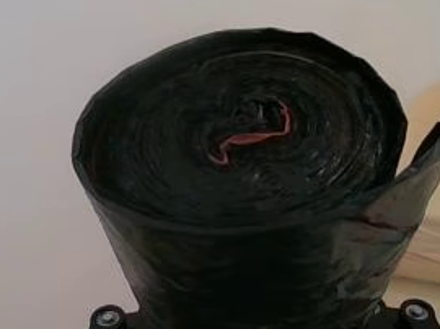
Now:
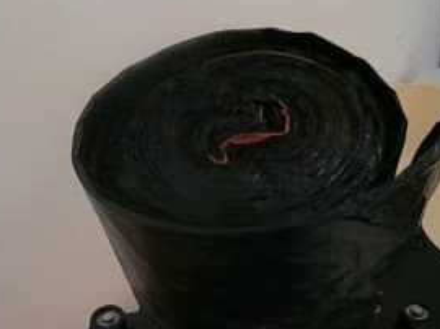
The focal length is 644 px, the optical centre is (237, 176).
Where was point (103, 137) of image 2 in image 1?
on the gripper
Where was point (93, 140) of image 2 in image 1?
on the gripper
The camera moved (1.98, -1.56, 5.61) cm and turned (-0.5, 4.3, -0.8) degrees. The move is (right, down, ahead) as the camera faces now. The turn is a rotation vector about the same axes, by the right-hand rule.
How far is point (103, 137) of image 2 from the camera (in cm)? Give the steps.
In image 1: it moves with the camera, so can't triangulate
Depth ≈ 11.1 cm
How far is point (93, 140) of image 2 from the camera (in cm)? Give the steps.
In image 1: it moves with the camera, so can't triangulate
Depth ≈ 11.0 cm
